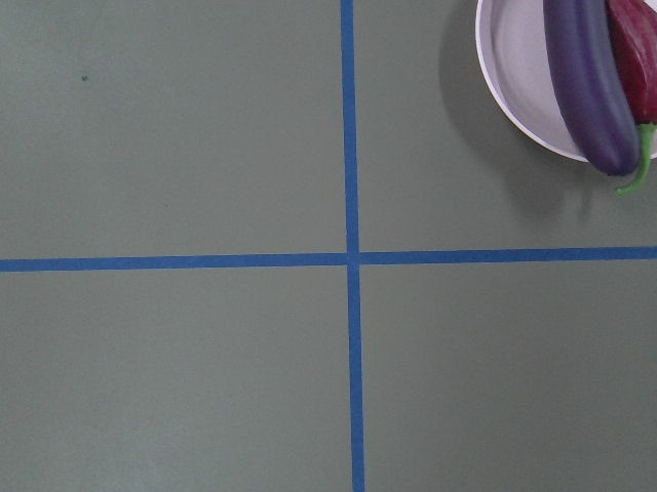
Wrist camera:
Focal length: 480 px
1. What distance separates pixel (144,188) from pixel (22,402)? (in cm) Answer in JSON.
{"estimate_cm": 20.9}
2. From where this photo was taken, how far away is the eggplant seen at (585,82)? (in cm) Answer in JSON.
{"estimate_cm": 32.1}
3. What is the distance between the camera and pixel (74,154)? (in cm) Answer in JSON.
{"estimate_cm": 39.2}
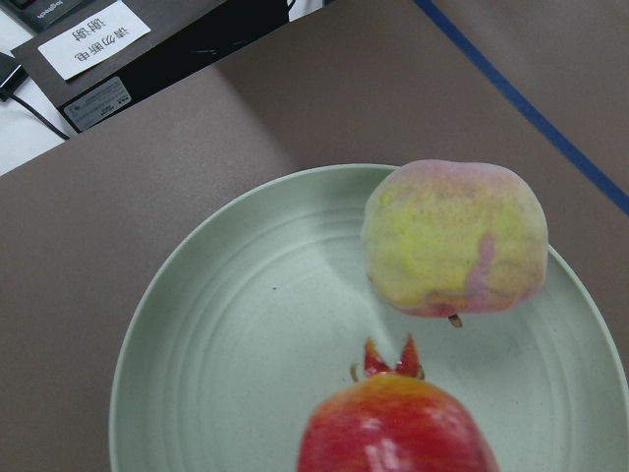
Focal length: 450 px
4. What distance separates the pomegranate seen at (393,427) from pixel (220,138)? (in cm) Answer in JSON.
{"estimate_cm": 20.3}
5. From where this photo was taken, how far away is the pomegranate seen at (393,427)? (in cm) Answer in JSON.
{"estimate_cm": 16.2}
6. What is the distance between the camera and the green plate seen at (247,333)? (in cm) Answer in JSON.
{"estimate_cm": 23.8}
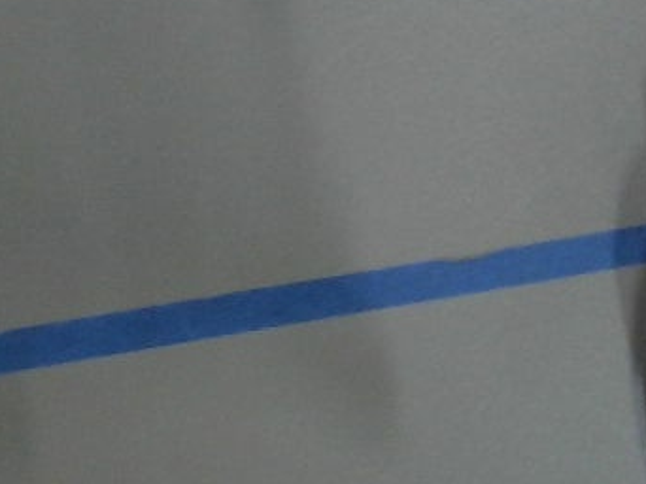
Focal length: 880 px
7. What distance separates pixel (418,129) from pixel (514,329)? (in cm) Answer in JSON.
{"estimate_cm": 5.7}
8. From where this photo was taken, how far away is pixel (418,129)? (in cm) Answer in JSON.
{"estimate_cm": 21.6}
9. What is the distance between the camera and pixel (129,350)? (in cm) Answer in JSON.
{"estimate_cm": 21.6}
